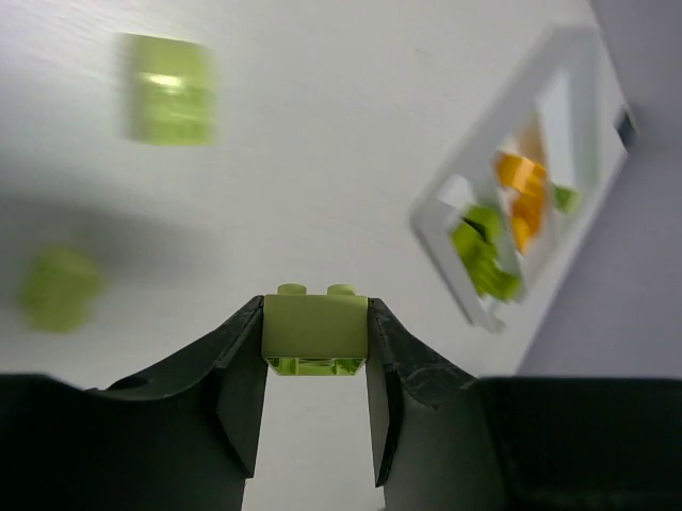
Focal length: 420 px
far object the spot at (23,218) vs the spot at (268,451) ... the spot at (268,451)
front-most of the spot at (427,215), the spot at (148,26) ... the spot at (148,26)
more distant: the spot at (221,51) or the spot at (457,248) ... the spot at (457,248)
